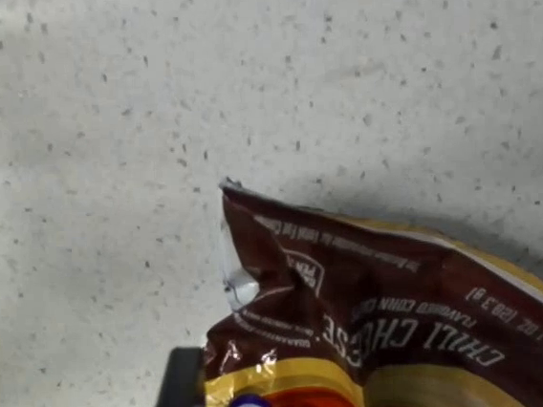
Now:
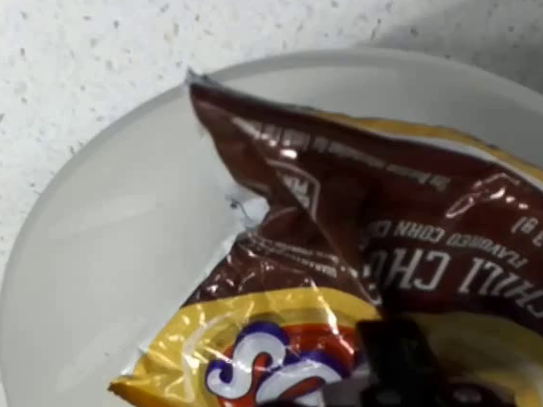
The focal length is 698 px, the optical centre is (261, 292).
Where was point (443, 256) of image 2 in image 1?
moved
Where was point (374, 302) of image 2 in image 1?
moved
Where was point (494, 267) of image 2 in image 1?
moved
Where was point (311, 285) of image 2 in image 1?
moved
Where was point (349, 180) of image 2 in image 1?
moved
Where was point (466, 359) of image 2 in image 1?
moved
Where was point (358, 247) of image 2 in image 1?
moved
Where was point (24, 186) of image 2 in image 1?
out of view
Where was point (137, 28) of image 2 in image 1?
out of view
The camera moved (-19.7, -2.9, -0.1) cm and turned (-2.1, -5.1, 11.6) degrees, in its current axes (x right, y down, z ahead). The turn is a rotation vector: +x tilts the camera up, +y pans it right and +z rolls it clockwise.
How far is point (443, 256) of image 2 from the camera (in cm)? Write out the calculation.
Match in image 1: it moved, so can't triangulate
Depth by eye ≈ 14.9 cm
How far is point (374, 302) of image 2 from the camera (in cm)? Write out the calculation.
Match in image 1: it moved, so can't triangulate
Depth by eye ≈ 15.2 cm
